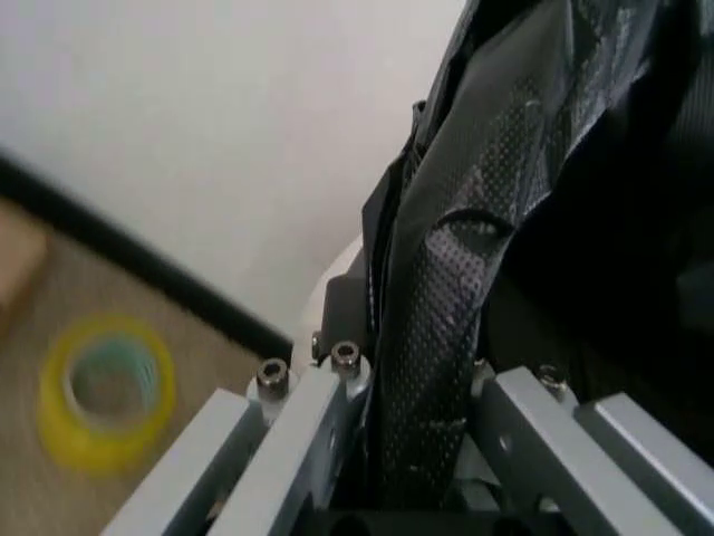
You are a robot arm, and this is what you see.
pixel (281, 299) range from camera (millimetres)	500
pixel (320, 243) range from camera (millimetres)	459
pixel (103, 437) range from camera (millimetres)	361
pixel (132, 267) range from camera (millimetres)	469
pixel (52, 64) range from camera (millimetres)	360
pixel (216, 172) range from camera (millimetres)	414
